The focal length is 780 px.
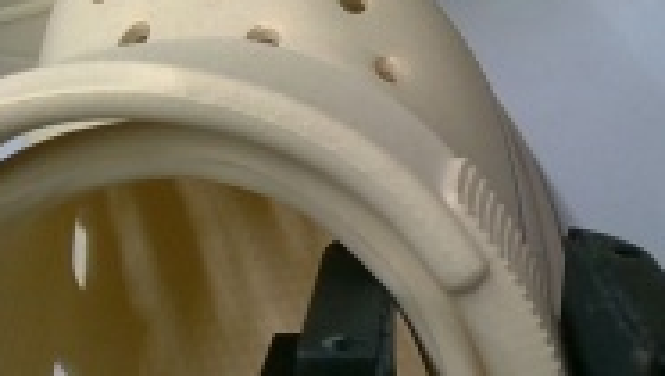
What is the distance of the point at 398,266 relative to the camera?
0.246 feet

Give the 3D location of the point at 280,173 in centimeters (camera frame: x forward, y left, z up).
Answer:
(7.5, 0.5, 0.1)

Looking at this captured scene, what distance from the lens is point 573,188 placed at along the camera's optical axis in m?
0.191

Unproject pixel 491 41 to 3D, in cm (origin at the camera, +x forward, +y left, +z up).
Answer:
(22.9, -4.7, 4.3)

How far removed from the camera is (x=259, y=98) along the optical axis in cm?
7.1

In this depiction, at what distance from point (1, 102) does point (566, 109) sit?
0.165 m

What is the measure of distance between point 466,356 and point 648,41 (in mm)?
171

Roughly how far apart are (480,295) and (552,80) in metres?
0.155

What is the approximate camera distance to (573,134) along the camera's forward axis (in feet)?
0.660

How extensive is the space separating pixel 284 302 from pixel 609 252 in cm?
9.2

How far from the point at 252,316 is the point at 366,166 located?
0.337 feet

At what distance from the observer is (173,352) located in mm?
165

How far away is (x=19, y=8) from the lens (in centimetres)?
21.0

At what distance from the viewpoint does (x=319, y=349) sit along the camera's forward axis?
0.072 m

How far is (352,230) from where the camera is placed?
0.249ft

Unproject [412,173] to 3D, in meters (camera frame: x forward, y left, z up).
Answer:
(0.071, -0.007, 0.001)

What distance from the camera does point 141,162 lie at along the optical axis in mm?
77
